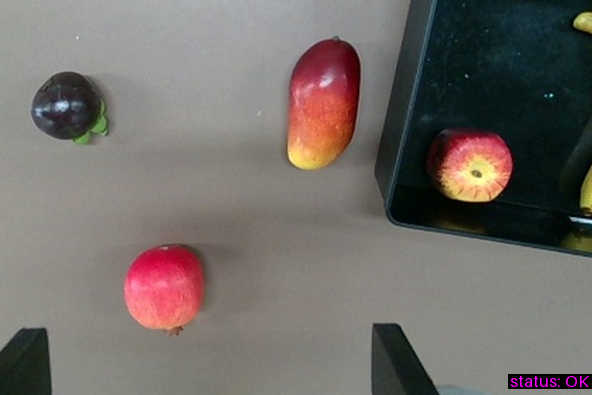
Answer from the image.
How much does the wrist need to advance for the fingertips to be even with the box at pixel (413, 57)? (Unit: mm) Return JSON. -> {"result_mm": 293}
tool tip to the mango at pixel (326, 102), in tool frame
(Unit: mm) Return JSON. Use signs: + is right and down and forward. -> {"right_mm": 77, "down_mm": -60, "forward_mm": 317}
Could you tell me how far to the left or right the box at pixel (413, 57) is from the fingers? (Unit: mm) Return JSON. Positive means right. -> {"right_mm": 145}
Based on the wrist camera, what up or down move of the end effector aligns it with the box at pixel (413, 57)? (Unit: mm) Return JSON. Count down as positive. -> {"down_mm": -98}
